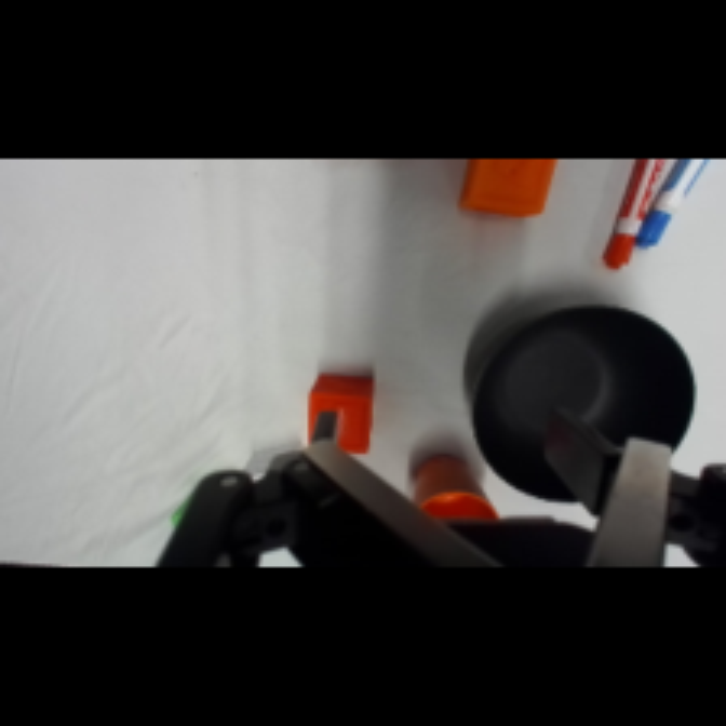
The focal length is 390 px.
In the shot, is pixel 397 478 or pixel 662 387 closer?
pixel 662 387

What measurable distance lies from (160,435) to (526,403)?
0.385m

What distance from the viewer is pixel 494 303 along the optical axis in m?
0.363

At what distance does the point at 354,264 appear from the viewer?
362mm

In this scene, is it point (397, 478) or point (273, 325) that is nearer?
point (273, 325)

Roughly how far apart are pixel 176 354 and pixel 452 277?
28.3 centimetres

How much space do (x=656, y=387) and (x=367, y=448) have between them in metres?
0.257

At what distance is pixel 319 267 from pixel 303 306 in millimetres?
40

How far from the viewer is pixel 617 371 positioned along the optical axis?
36.3cm

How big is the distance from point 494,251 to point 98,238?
1.209 ft

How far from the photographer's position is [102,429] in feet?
1.405

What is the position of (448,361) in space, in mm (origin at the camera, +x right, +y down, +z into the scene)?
(82, -6, 382)

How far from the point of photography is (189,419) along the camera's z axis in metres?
0.419

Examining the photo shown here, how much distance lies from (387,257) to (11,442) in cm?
46.3

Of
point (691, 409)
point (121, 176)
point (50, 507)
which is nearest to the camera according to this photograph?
point (691, 409)

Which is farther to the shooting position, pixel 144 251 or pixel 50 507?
pixel 50 507

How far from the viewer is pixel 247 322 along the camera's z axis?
38.4 cm

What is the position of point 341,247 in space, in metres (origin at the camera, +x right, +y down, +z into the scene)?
(-0.021, -0.110, 0.359)

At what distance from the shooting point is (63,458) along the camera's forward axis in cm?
44.1

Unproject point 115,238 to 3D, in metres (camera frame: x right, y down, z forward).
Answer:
(-0.235, -0.123, 0.370)

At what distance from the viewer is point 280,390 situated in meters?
0.402

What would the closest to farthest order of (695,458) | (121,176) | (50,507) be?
1. (121,176)
2. (695,458)
3. (50,507)

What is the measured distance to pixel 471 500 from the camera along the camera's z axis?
14.31 inches
